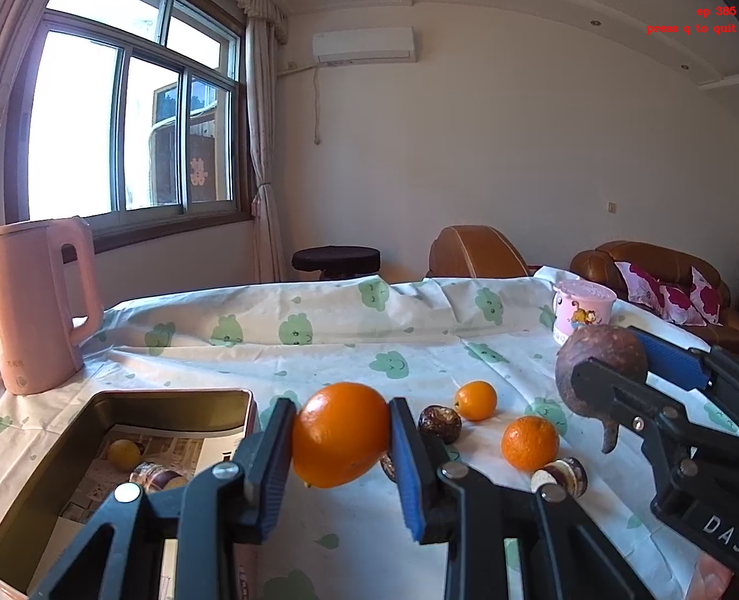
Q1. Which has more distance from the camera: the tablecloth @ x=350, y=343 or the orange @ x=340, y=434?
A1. the tablecloth

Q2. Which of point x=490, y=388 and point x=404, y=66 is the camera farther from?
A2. point x=404, y=66

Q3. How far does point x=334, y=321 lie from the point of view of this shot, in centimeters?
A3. 43.7 cm

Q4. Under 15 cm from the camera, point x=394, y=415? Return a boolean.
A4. true

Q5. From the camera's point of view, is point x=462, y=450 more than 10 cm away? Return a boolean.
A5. true

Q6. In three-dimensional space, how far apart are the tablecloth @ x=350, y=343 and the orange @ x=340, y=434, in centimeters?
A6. 32.2 cm

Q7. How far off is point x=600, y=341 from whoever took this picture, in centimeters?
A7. 11.9 cm

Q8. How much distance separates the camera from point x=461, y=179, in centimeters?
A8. 237.3 cm

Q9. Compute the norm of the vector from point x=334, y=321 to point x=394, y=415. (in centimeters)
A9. 33.6 cm

